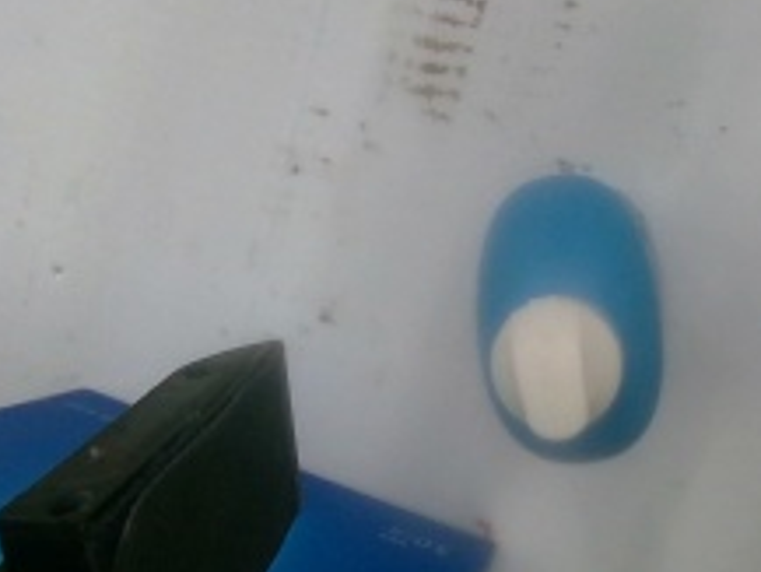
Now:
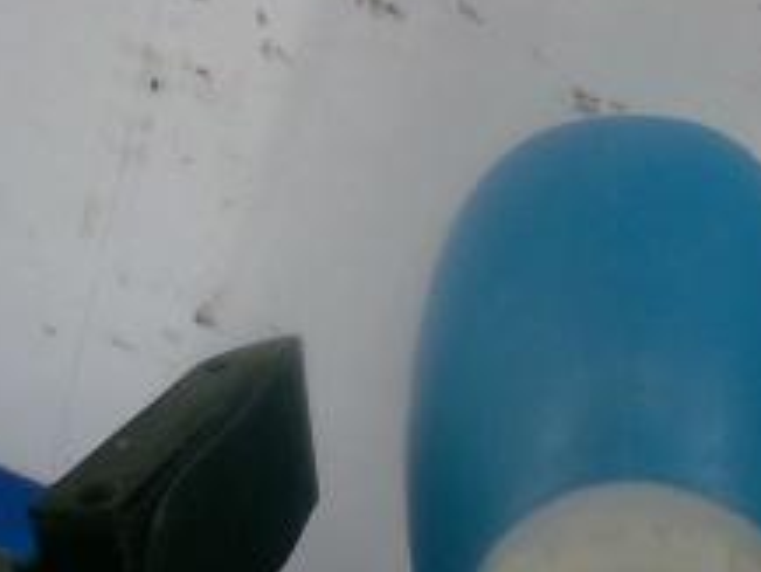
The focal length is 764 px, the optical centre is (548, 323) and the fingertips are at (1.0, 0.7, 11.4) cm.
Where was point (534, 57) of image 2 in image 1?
[532, 141]
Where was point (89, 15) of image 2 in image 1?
[255, 130]
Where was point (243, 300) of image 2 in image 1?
[351, 305]
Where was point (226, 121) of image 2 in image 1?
[340, 190]
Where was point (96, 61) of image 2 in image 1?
[259, 157]
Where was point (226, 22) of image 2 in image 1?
[340, 130]
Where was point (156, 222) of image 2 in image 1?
[295, 257]
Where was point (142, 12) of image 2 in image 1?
[288, 126]
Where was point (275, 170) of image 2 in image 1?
[371, 220]
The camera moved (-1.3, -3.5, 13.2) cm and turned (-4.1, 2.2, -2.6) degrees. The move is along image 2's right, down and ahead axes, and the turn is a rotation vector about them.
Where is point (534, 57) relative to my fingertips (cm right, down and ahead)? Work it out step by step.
Same point in image 1: (532, 141)
Lens distortion: small
Corrected for the turn = (532, 141) rotated by (4.1, -2.2, 2.6) degrees = (512, 81)
Disparity in y = 81 - 57 = 24 px
Pixels from centre = 81 - 323 = -242 px
Depth = (focal length * move down - pixels from centre * move ahead) / disparity = (764 * (-3.5) - (-242) * 13.2) / 24 = (-2674 - (-3194.4)) / 24 = 520.4 / 24 = 21.7 cm
Right of the camera = (x - centre x) * depth / focal length = (534 - 548) * 21.7 / 764 = -0.4 cm
Down from the camera = (y - centre y) * depth / focal length = (57 - 323) * 21.7 / 764 = -7.6 cm
From the fingertips = (right, down, depth) - fingertips = (-0.4, -7.6, 21.7) - (1.0, 0.7, 11.4) = (-1.4, -8.3, 10.3) cm
Between the fingers? no
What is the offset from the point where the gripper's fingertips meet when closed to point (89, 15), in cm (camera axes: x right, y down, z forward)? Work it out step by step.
Same point in image 1: (255, 130)
Lens distortion: small
Corrected for the turn = (255, 130) rotated by (4.1, -2.2, 2.6) degrees = (225, 53)
Disparity in x = 225 - 89 = 136 px
Pixels from centre = 225 - 548 = -323 px
Depth = (focal length * move right - pixels from centre * move ahead) / disparity = (764 * (-1.3) - (-323) * 13.2) / 136 = (-993.2 - (-4263.6)) / 136 = 3270.4 / 136 = 24.0 cm
Right of the camera: about -14.6 cm
Down from the camera: about -9.8 cm
From the fingertips = (right, down, depth) - fingertips = (-14.6, -9.8, 24.0) - (1.0, 0.7, 11.4) = (-15.6, -10.5, 12.6) cm
Between the fingers? no
